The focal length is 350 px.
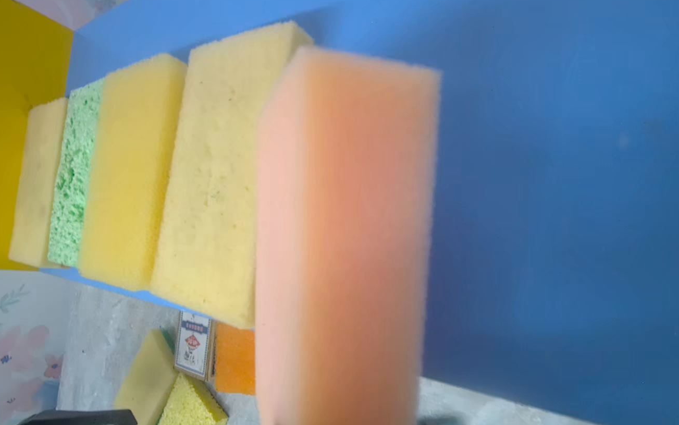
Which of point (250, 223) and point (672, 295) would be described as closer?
point (672, 295)

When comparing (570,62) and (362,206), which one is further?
(570,62)

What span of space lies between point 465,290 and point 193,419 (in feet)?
1.175

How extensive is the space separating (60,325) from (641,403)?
789mm

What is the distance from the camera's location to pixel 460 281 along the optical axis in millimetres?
112

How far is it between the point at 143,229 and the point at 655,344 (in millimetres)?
197

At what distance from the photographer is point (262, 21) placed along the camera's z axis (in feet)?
0.620

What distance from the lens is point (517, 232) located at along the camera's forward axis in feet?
0.346

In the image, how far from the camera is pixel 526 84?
11.2 cm

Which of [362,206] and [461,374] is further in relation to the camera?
[461,374]

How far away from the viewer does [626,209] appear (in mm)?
91

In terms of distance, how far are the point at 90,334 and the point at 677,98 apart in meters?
0.670

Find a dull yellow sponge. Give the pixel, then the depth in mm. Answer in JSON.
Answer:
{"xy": [146, 386], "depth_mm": 400}

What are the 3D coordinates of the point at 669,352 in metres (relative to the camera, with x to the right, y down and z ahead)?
(0.082, 0.033, 0.081)

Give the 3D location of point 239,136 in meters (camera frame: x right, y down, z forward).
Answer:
(-0.042, -0.029, 0.152)

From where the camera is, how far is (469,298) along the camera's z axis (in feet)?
0.359

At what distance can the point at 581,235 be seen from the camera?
96mm

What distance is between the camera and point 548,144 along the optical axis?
10.5cm
